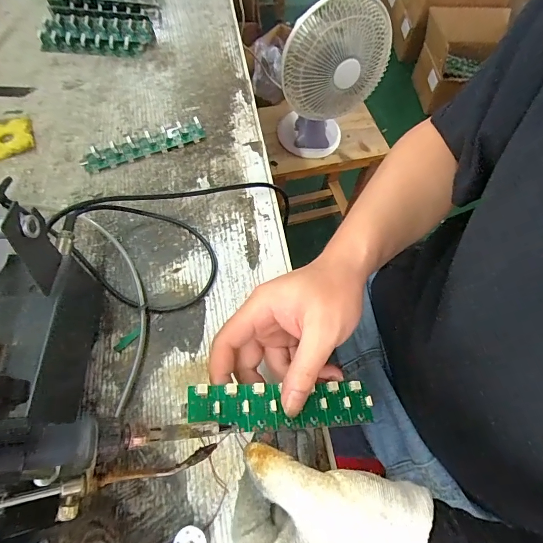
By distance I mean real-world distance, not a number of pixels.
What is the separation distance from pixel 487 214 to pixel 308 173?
1.943ft

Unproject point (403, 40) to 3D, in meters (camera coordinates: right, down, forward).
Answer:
(0.547, -0.957, 1.491)

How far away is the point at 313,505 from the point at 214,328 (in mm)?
172

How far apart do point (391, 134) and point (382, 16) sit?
0.810 meters

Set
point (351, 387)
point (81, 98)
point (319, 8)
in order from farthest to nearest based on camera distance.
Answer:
point (319, 8)
point (81, 98)
point (351, 387)

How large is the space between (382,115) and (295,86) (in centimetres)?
88.5

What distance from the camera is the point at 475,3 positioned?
131.0 cm

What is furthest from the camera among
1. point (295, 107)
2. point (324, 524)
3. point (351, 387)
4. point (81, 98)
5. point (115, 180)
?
point (295, 107)

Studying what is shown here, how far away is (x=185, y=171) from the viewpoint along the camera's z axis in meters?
0.408

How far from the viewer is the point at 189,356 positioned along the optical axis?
315 millimetres

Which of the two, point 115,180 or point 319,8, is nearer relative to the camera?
point 115,180

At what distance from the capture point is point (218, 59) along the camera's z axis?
490 millimetres

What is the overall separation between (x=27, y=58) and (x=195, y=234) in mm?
371

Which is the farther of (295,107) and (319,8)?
(295,107)

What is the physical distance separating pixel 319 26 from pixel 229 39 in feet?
0.670

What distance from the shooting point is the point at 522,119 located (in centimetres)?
26.0

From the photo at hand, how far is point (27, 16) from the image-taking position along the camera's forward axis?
1.690ft

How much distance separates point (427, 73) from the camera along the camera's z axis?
1350mm

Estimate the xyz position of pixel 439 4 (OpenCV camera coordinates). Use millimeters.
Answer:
(596, -949, 1281)

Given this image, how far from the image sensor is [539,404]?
26.4cm

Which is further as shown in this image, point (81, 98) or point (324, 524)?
point (81, 98)

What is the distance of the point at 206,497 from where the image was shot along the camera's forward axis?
0.268 metres

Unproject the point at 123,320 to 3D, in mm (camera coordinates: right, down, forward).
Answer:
(-136, 45, 330)
